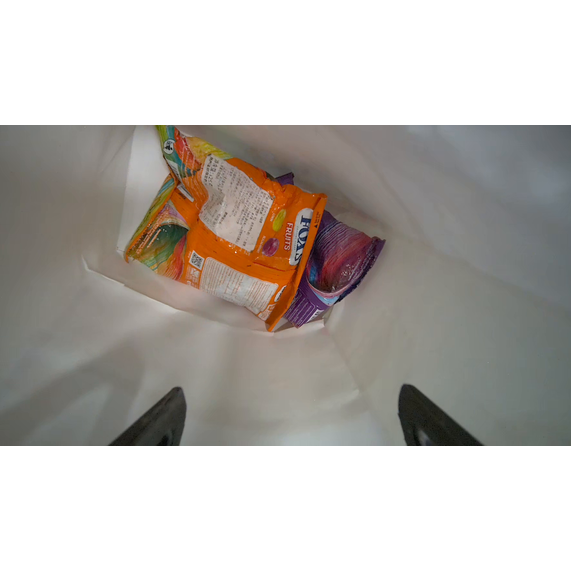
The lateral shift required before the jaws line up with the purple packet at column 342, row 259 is 1.8in right.
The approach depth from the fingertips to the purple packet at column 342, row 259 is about 4.7in.
